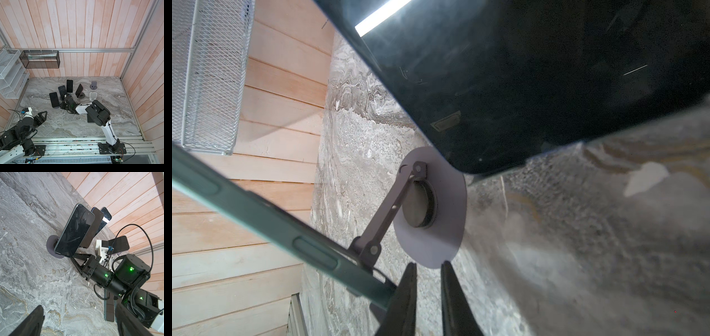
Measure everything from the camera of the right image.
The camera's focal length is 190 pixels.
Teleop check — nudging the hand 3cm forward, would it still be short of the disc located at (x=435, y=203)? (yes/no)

Yes.

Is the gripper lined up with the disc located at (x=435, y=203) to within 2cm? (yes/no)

Yes.

